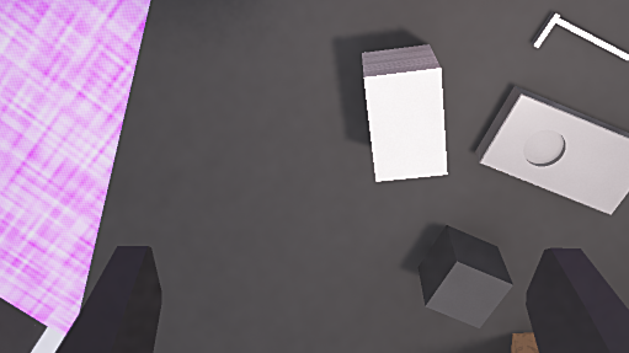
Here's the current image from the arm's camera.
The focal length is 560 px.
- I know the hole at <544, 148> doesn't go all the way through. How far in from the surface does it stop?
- 0.3 centimeters
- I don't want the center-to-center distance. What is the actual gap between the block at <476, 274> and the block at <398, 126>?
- 5.1 centimeters
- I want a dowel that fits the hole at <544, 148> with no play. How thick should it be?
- 2.0 centimeters
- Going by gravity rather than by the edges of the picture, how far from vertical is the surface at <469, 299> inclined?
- 90 deg
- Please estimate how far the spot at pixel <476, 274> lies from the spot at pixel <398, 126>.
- 9.2 centimeters
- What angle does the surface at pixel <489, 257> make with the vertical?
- 0 deg
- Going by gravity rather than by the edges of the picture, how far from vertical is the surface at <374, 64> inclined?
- 0 deg
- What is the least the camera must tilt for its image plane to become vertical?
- 61 deg
